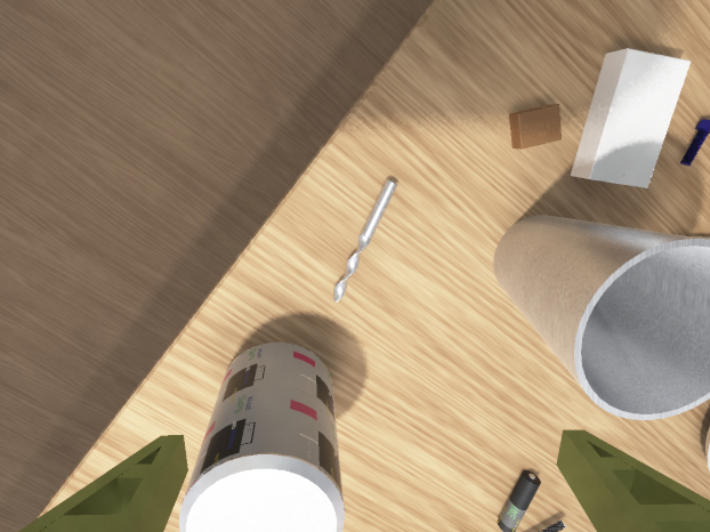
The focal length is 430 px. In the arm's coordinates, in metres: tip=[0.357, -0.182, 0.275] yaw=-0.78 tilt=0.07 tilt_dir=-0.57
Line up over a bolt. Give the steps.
Bolt: at (699, 139)
Going straight down, the gripper lands at: (329, 234)
Offset right in the picture ≈ 0.229 m
Offset up in the picture ≈ 0.059 m
Picture right, in the arm's axes = (cos(yaw), sin(yaw)) = (cos(-0.78), sin(-0.78)) = (0.711, -0.703)
Picture up, in the arm's axes = (-sin(yaw), cos(yaw)) = (0.703, 0.711)
Move = offset right × picture right + offset up × picture up = 0.229 × (0.711, -0.703) + 0.059 × (0.703, 0.711) = (0.204, -0.119) m
Goal = tip + move = (0.357, -0.182) + (0.204, -0.119) = (0.561, -0.301) m
Distance to move = √(0.204² + (-0.119)²) = 0.236 m
Lined up before moving (within 0.02 m)? 0.236 ≥ 0.02, so no
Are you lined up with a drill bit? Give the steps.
Drill bit: at (365, 235)
Going straight down, the gripper lands at: (329, 234)
Offset right in the picture ≈ 0.022 m
Offset up in the picture ≈ 0.001 m
Picture right, in the arm's axes = (cos(yaw), sin(yaw)) = (cos(-0.78), sin(-0.78)) = (0.711, -0.703)
Picture up, in the arm's axes = (-sin(yaw), cos(yaw)) = (0.703, 0.711)
Move = offset right × picture right + offset up × picture up = 0.022 × (0.711, -0.703) + 0.001 × (0.703, 0.711) = (0.016, -0.015) m
Goal = tip + move = (0.357, -0.182) + (0.016, -0.015) = (0.373, -0.197) m
Distance to move = √(0.016² + (-0.015)²) = 0.022 m
Lined up (within 0.02 m)? 0.022 ≥ 0.02, so no
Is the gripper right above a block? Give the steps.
Block: at (535, 126)
Going straight down, the gripper lands at: (329, 234)
Offset right in the picture ≈ 0.118 m
Offset up in the picture ≈ 0.065 m
Picture right, in the arm's axes = (cos(yaw), sin(yaw)) = (cos(-0.78), sin(-0.78)) = (0.711, -0.703)
Picture up, in the arm's axes = (-sin(yaw), cos(yaw)) = (0.703, 0.711)
Move = offset right × picture right + offset up × picture up = 0.118 × (0.711, -0.703) + 0.065 × (0.703, 0.711) = (0.130, -0.037) m
Goal = tip + move = (0.357, -0.182) + (0.130, -0.037) = (0.487, -0.219) m
Distance to move = √(0.130² + (-0.037)²) = 0.135 m
Lined up (within 0.02 m)? 0.135 ≥ 0.02, so no
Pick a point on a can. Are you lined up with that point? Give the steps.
Can: at (267, 465)
Going straight down, the gripper lands at: (329, 234)
Offset right in the picture ≈ -0.032 m
Offset up in the picture ≈ -0.074 m
Picture right, in the arm's axes = (cos(yaw), sin(yaw)) = (cos(-0.78), sin(-0.78)) = (0.711, -0.703)
Picture up, in the arm's axes = (-sin(yaw), cos(yaw)) = (0.703, 0.711)
Move = offset right × picture right + offset up × picture up = -0.032 × (0.711, -0.703) + (-0.074) × (0.703, 0.711) = (-0.075, -0.030) m
Goal = tip + move = (0.357, -0.182) + (-0.075, -0.030) = (0.282, -0.212) m
Distance to move = √((-0.075)² + (-0.030)²) = 0.081 m
Lined up (within 0.02 m)? 0.081 ≥ 0.02, so no
